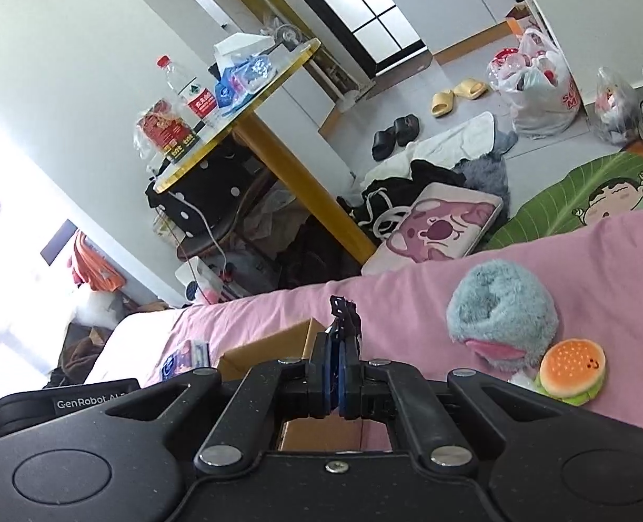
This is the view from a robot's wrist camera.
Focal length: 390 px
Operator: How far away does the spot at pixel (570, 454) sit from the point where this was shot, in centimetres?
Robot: 5.0 centimetres.
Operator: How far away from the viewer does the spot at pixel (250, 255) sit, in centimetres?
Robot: 141.4 centimetres.
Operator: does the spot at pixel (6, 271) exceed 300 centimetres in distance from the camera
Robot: Nope.
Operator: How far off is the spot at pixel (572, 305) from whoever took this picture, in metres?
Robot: 0.278 metres.
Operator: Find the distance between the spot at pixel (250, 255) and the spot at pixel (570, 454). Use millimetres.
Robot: 1398 millimetres.
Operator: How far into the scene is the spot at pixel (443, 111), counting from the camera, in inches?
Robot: 66.1 inches.
